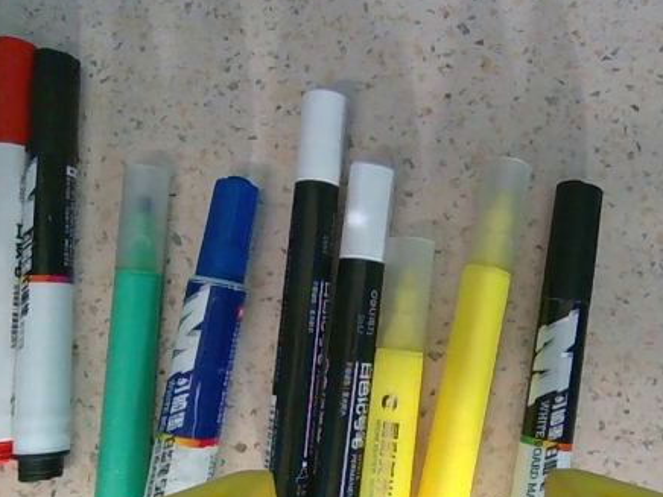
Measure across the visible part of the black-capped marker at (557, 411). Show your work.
Actual span ≈ 1.5 cm
Opposite edges: (526, 407), (575, 414)
Apparent span = √((575 - 526)² + (414 - 407)²) = 49 px
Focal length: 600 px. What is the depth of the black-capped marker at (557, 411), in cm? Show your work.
Depth = focal length × actual span / apparent span = 600 × 1.5 / 49 = 18.4 cm
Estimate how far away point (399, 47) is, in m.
0.208
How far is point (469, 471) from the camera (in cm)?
18.1
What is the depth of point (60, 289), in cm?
19.4
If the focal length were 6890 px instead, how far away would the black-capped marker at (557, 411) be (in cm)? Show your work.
Depth = focal length × actual span / apparent span = 6890 × 1.5 / 49 = 210.9 cm
